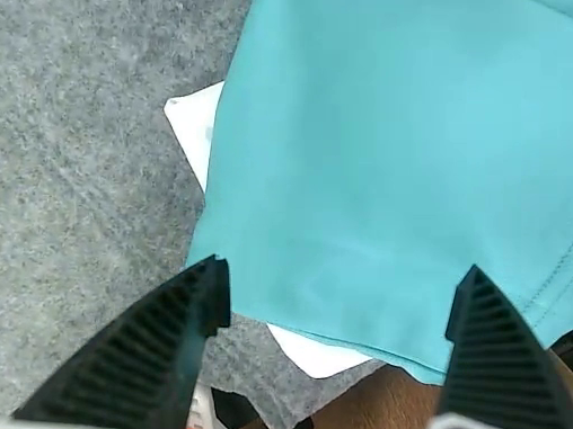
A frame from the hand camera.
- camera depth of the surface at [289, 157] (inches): 7.5
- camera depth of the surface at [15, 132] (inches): 8.5
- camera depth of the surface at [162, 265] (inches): 9.5
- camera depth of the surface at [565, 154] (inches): 7.5
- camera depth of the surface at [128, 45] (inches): 8.1
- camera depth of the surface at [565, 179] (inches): 7.7
